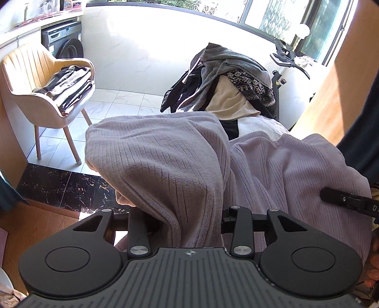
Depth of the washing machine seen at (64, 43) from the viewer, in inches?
about 35.8 in
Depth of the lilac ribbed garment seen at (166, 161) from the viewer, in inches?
about 3.9 in
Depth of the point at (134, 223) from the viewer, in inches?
about 3.2 in
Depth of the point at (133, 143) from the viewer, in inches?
about 4.0 in
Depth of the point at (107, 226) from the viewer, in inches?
about 2.9 in
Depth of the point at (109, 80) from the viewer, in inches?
about 67.2 in
